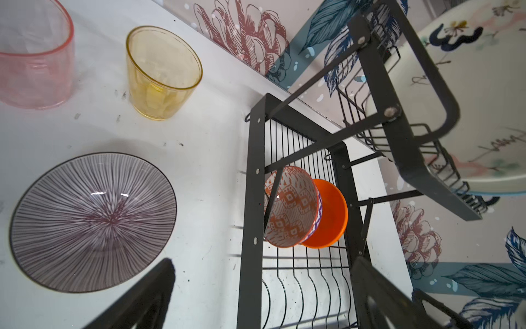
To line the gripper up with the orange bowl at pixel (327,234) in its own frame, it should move 11.2 cm to the right and 15.1 cm down.
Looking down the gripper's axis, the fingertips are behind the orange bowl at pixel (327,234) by 15.9 cm.
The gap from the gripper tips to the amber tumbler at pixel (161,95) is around 21.3 cm.
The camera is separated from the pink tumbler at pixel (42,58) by 15.1 cm.
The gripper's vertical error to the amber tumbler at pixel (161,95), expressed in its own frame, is 5.4 cm up.
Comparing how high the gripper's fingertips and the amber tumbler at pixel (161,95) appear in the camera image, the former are lower.
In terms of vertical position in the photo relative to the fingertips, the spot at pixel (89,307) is further down.
